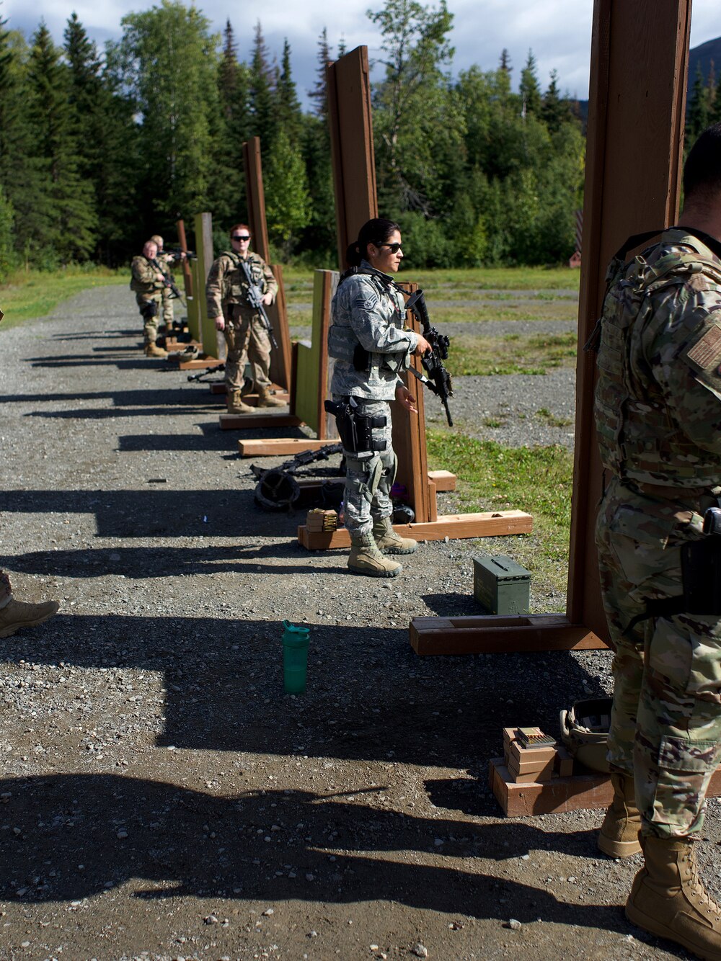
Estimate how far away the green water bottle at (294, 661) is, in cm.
430.1
